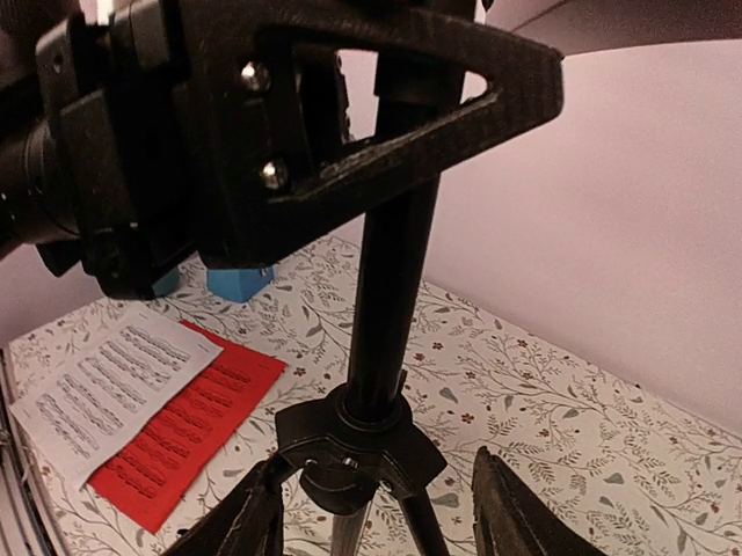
the black shaft seen at (419,512) left-right offset - Right by 1.7 centimeters.
distance from camera to the black shaft seen at (419,512) - 13.8 centimeters.
Fingers up or down in cam image for the black shaft seen at (419,512) - Down.
